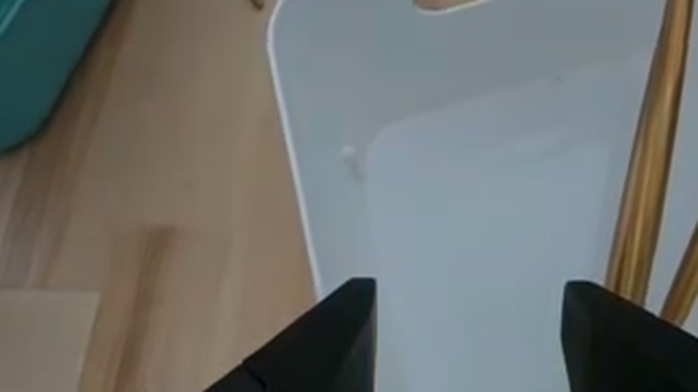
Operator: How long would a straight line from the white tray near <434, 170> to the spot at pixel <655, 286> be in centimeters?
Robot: Approx. 8.3 cm.
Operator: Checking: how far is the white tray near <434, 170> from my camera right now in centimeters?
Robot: Approx. 24.6 cm.
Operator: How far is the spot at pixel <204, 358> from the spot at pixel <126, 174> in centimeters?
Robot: Approx. 8.1 cm.
